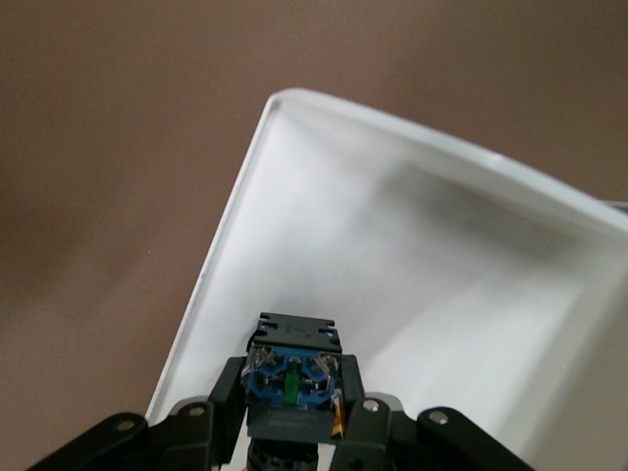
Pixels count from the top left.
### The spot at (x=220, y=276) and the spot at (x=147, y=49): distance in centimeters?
approximately 28 centimeters

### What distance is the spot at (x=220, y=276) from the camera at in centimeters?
approximately 16 centimeters

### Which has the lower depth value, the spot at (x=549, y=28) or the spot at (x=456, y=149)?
the spot at (x=456, y=149)

